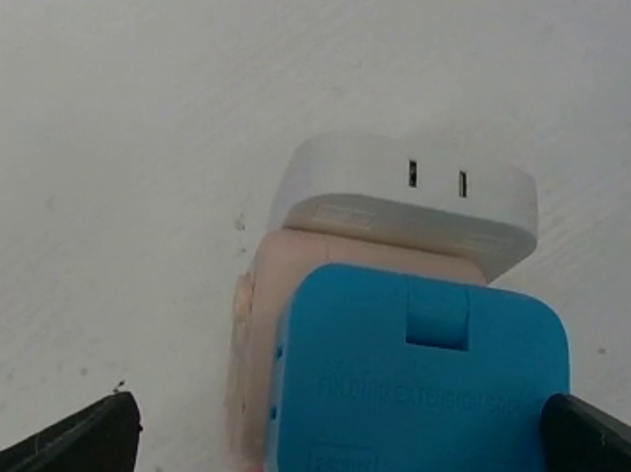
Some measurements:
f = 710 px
> To close up the space between the gripper and the blue square plug near (419, 408), which way should the gripper move sideways?
Right
> Is the straight-line distance from the robot's fingertips to the white adapter near (412, 193) at most 0.9 in? Reply YES or NO.
NO
> Does the blue square plug near (419, 408) need to move down or up in the image so that it reaches the white adapter near (412, 193)?
Up
